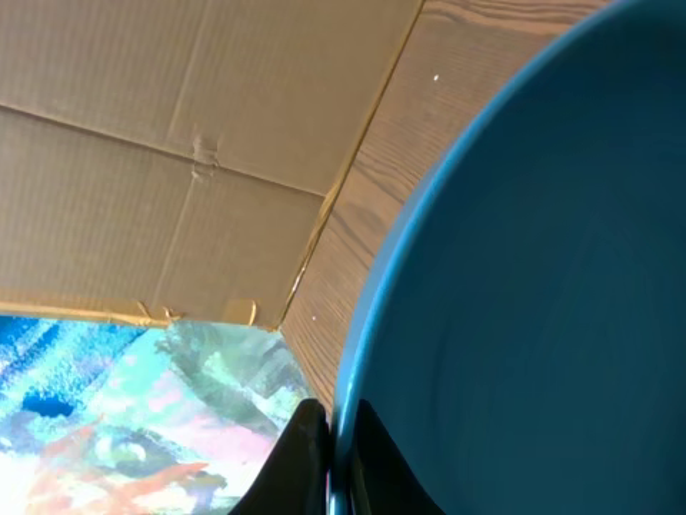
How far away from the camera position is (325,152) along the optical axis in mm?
588

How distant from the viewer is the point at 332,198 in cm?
62.2

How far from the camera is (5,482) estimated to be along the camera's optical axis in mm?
614

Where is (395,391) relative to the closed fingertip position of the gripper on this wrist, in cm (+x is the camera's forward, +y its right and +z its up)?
(1.4, 1.5, 0.3)

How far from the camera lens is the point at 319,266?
62.4cm

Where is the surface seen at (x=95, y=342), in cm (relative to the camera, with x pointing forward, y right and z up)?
(57.9, -31.4, -10.8)

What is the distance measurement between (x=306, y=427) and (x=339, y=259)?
0.511 meters

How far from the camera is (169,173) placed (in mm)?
515

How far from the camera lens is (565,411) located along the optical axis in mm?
134

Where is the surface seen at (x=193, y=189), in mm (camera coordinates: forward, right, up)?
(536, -174, 79)

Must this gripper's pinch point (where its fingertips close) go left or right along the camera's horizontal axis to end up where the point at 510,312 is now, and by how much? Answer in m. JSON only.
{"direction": "right", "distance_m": 0.047}

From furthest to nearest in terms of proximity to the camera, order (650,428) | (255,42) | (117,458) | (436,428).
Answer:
(117,458) > (255,42) > (650,428) > (436,428)

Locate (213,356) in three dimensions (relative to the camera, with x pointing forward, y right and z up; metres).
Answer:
(0.675, -0.189, -0.145)

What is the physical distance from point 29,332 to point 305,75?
441 millimetres

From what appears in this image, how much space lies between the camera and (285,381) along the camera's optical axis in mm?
766

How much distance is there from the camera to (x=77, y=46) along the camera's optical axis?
1.381 ft

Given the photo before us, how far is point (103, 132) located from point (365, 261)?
31.0 centimetres

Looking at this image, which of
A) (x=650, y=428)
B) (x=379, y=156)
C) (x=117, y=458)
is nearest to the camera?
(x=650, y=428)

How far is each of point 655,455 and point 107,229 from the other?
525 mm

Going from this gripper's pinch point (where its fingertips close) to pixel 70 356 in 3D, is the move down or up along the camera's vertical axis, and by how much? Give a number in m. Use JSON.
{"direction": "down", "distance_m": 0.091}

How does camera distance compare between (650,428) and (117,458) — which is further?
(117,458)

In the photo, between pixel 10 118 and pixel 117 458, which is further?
pixel 117 458

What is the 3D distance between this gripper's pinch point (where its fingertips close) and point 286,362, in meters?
0.670

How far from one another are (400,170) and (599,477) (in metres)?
0.412

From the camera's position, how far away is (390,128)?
0.548m

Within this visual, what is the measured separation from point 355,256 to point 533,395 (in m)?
0.438
